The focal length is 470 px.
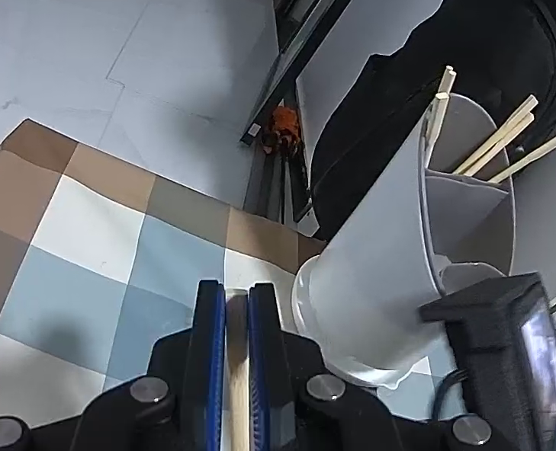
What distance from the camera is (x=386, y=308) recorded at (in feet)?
0.866

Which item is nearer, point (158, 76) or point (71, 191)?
point (71, 191)

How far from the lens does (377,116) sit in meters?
0.614

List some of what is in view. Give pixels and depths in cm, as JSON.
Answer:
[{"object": "white utensil holder", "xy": [394, 228], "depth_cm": 25.1}]

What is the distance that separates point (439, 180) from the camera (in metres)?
0.254

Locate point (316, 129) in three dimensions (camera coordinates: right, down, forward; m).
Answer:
(0.101, -0.247, 1.206)

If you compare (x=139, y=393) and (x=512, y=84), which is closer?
(x=139, y=393)

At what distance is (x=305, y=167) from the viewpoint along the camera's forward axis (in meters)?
1.149

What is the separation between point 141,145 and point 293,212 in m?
0.374

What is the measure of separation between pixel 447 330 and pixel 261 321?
0.273 feet

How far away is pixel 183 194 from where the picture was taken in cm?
34.5

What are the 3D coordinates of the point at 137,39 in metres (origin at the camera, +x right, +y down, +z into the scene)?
(-0.409, -0.548, 1.266)

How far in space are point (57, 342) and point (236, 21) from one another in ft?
5.702

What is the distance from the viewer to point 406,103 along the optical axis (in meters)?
0.564

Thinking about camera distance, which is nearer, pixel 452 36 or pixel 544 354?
pixel 544 354

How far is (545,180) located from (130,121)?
859 millimetres

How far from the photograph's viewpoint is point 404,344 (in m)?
0.275

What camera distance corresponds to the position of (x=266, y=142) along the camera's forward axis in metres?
1.167
